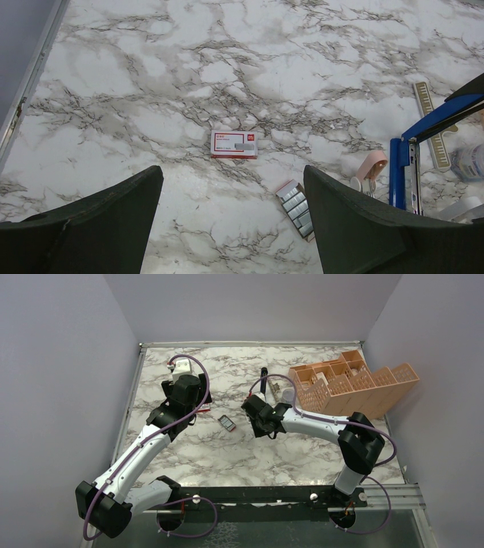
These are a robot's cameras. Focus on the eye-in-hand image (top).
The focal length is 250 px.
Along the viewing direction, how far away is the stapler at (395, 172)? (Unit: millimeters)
I'd say 375 mm.
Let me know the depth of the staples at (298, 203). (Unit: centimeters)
Its depth is about 35.6 cm.
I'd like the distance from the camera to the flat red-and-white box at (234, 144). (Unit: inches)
The depth is 14.0 in.
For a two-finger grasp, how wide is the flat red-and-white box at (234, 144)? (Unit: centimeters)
The flat red-and-white box at (234, 144): about 3.8 cm.
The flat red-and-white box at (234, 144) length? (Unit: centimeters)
6.6 cm, roughly.
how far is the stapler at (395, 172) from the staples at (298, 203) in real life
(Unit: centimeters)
The distance is about 16.0 cm.
